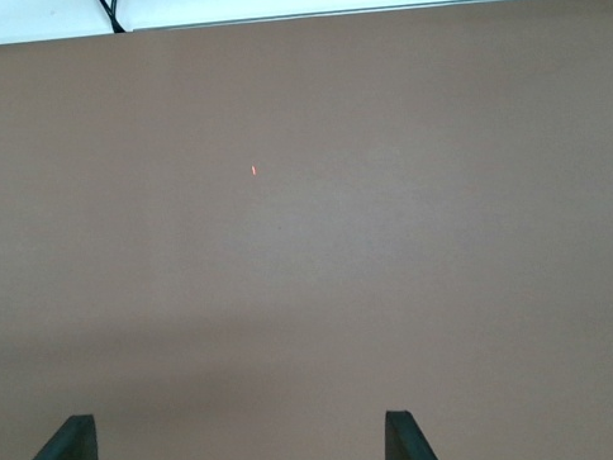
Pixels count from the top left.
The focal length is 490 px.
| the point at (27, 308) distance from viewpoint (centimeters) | 58.1 |
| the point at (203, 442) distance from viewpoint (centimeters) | 58.4 |
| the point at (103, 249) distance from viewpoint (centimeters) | 59.3 |
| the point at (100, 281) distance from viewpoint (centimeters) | 59.0 |
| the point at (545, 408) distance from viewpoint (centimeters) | 61.5 |
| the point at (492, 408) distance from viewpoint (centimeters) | 61.1 |
